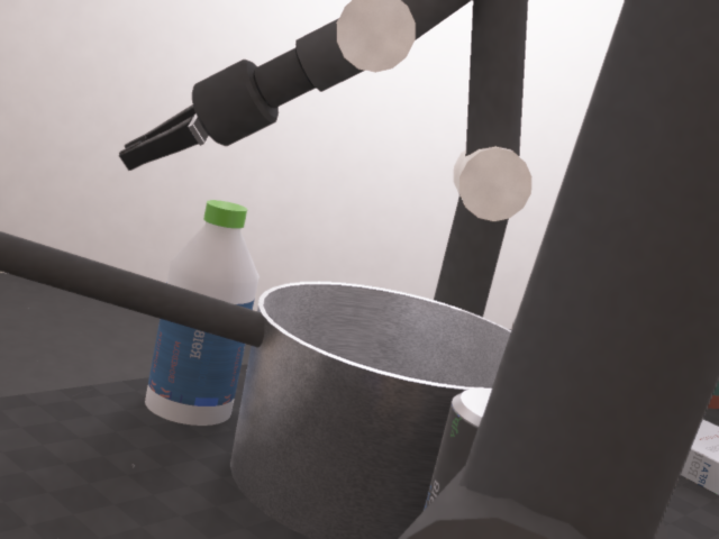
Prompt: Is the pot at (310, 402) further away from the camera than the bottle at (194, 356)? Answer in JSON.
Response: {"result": false}

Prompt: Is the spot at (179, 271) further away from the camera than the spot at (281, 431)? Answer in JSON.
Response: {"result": true}

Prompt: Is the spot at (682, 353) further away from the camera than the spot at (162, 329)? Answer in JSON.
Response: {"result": false}

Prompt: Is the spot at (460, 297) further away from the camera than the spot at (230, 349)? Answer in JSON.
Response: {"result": true}

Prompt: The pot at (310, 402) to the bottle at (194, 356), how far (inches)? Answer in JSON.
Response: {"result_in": 5.9}

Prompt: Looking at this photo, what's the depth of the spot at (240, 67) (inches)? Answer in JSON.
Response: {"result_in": 35.2}

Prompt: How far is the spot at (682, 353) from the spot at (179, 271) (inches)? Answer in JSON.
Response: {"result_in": 18.3}

